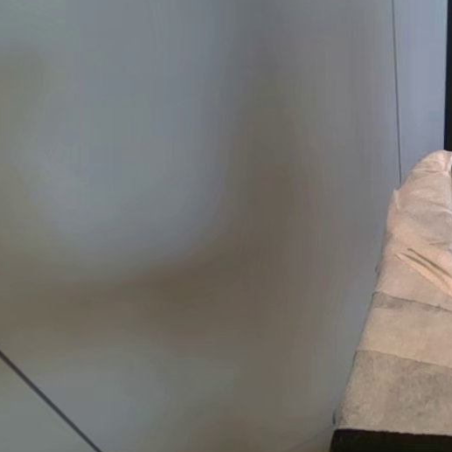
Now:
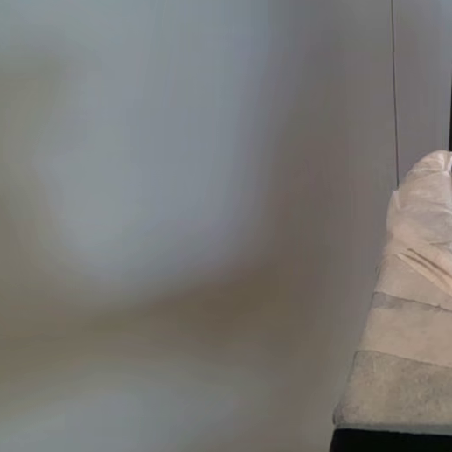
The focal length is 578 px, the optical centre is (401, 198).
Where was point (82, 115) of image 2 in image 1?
[122, 58]
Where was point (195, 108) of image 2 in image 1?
[218, 56]
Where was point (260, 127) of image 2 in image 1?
[274, 76]
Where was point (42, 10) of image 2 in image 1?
out of view
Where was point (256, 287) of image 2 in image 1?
[269, 232]
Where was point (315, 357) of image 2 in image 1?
[323, 306]
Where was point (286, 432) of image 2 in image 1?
[296, 382]
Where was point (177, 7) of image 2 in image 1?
out of view
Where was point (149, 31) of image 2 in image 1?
out of view
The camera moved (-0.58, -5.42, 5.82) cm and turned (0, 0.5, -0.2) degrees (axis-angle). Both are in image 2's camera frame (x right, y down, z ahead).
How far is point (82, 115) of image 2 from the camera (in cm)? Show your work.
Match in image 1: (122, 58)
Lens distortion: small
Corrected for the turn = (122, 58) rotated by (0, -0.5, 0.2) degrees = (116, 56)
Parallax in y = 56 - 115 = -59 px
Pixels from centre = 56 - 198 = -142 px
Depth = (focal length * move down - pixels from centre * move ahead) / parallax = (578 * (-5.42) - (-142) * 5.82) / (-59) = (-3132.76 - (-826.44)) / (-59) = -2306.32 / (-59) = 39.1 cm
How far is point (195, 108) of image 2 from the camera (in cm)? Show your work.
Match in image 1: (218, 56)
Lens distortion: small
Corrected for the turn = (218, 56) rotated by (0, -0.5, 0.2) degrees = (213, 55)
Parallax in y = 55 - 108 = -53 px
Pixels from centre = 55 - 198 = -143 px
Depth = (focal length * move down - pixels from centre * move ahead) / parallax = (578 * (-5.42) - (-143) * 5.82) / (-53) = (-3132.76 - (-832.26)) / (-53) = -2300.5 / (-53) = 43.4 cm
